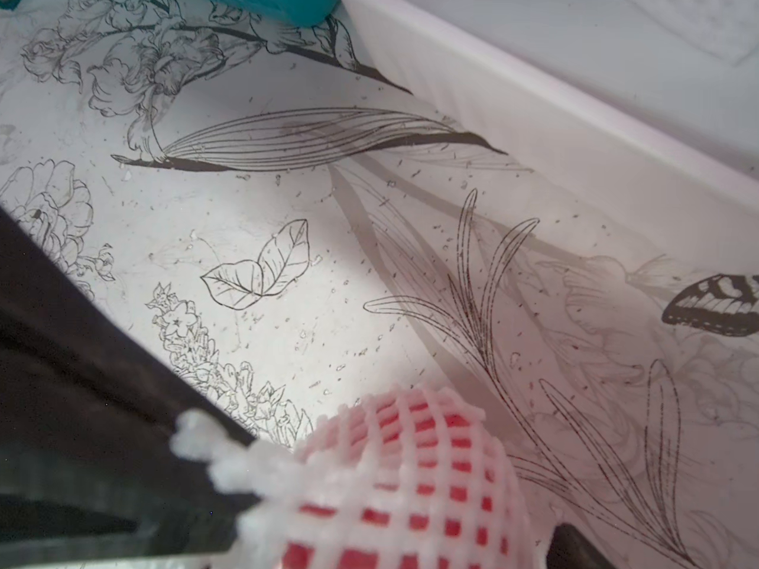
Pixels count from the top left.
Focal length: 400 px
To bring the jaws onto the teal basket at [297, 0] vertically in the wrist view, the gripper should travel 0.136 meters up.
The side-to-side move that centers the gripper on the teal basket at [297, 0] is 0.049 meters to the left.
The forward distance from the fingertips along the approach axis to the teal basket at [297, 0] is 0.194 meters.
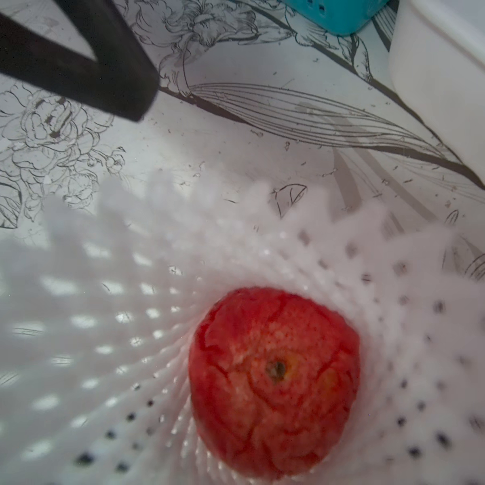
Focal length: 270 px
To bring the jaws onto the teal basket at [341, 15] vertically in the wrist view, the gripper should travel 0.129 meters up.
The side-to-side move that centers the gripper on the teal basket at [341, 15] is 0.040 meters to the right.
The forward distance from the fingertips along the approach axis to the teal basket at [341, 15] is 0.156 meters.
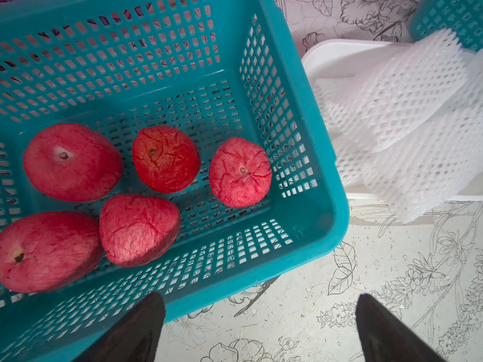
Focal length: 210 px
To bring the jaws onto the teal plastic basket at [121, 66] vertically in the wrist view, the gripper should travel 0.093 meters up.
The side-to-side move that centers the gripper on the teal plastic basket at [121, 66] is 0.154 meters to the left.
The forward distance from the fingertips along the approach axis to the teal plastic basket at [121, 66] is 0.201 meters.
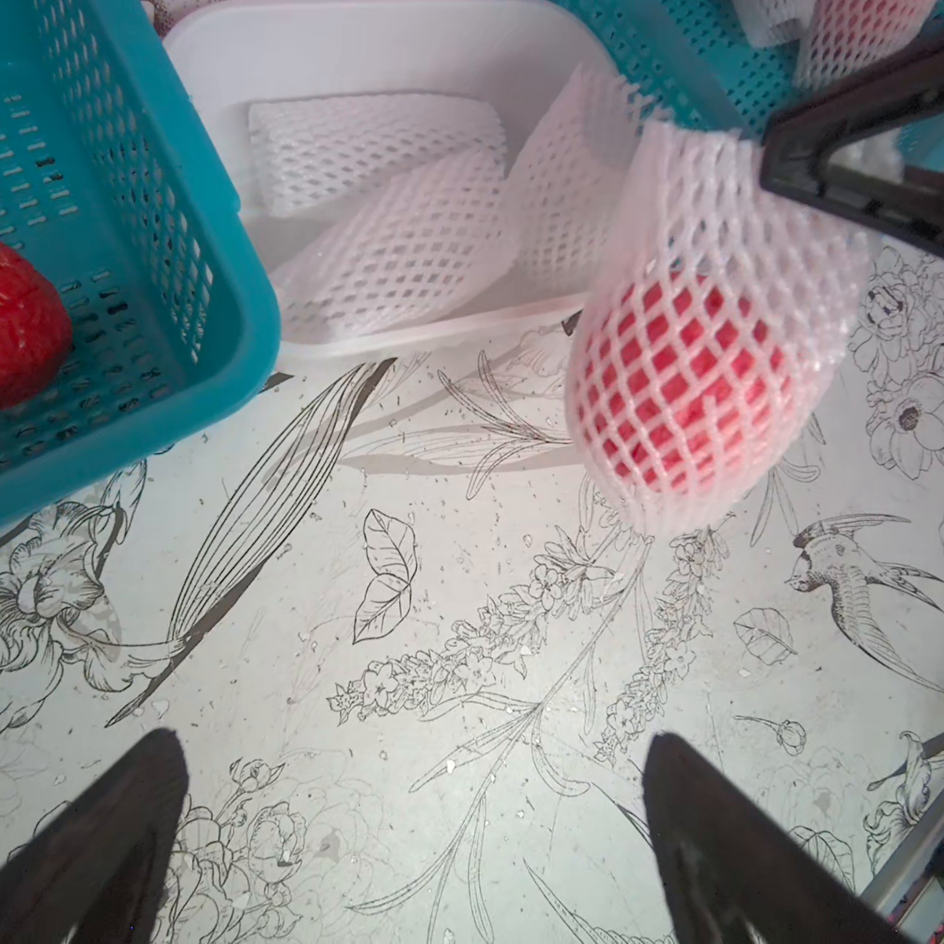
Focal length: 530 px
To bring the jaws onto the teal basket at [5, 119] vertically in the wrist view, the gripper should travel 0.113 meters up.
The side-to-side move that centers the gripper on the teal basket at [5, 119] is 0.210 meters to the left.
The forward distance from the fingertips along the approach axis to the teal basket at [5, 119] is 0.253 meters.
